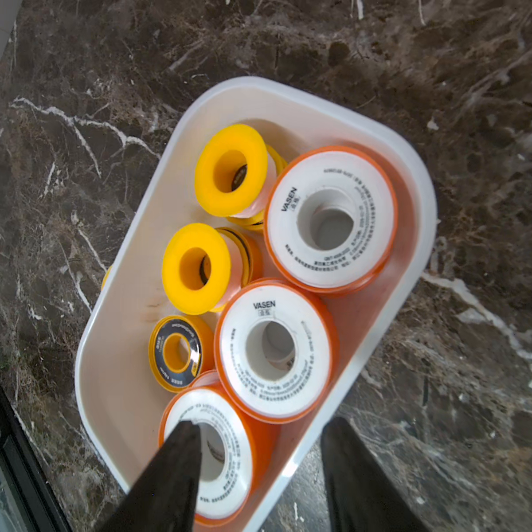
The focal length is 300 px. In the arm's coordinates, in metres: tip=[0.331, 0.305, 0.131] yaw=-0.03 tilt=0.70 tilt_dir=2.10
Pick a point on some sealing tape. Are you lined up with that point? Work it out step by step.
Sealing tape: pixel (289, 217)
Spot straight below the gripper: (314, 383)
Gap right in the image: about -0.013 m
Gap up in the image: about 0.084 m
Image right, in the arm's axes = (cos(yaw), sin(yaw)) = (cos(-0.03), sin(-0.03)) = (1.000, -0.030)
Image up, in the arm's axes = (-sin(yaw), cos(yaw)) = (0.030, 1.000)
Move = gap right * image right + gap up * image up = -0.013 * (1.000, -0.030) + 0.084 * (0.030, 1.000) = (-0.010, 0.084) m
Target = tip + move = (0.331, 0.305) + (-0.010, 0.084) = (0.321, 0.389) m
Distance to move = sqrt((-0.010)^2 + 0.084^2) = 0.085 m
Lined up (within 0.02 m)? 0.085 >= 0.02, so no
